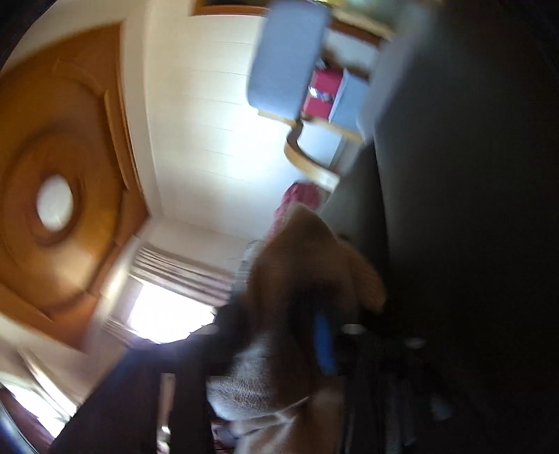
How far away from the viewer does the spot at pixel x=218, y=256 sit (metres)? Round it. 3.5 metres
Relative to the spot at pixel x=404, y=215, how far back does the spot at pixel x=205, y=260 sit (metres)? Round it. 3.3 metres
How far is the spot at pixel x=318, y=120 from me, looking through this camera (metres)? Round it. 0.6 metres
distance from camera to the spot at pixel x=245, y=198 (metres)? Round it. 3.2 metres
